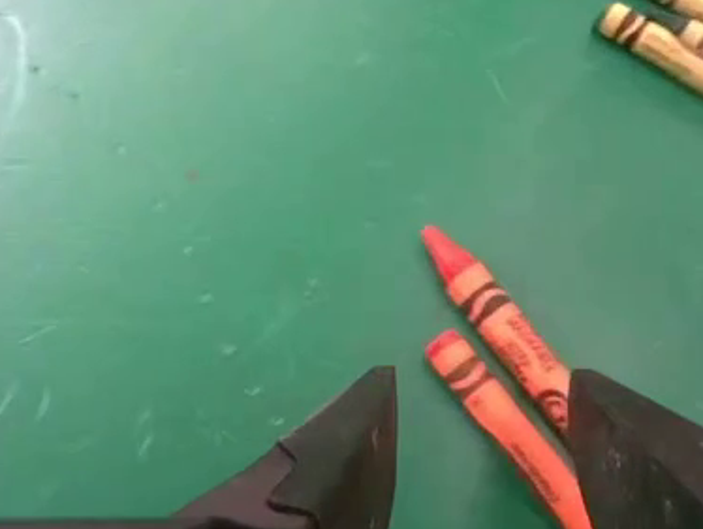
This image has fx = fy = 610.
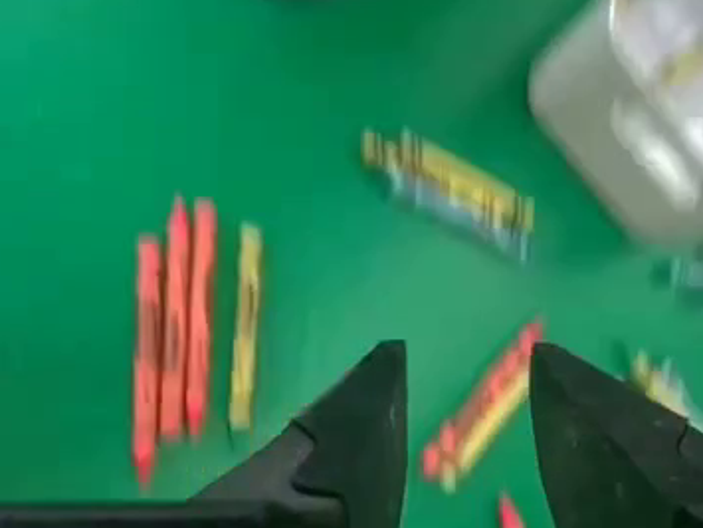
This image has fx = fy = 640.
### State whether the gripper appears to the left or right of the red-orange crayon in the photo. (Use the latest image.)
Right

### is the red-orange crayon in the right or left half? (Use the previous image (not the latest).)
Right

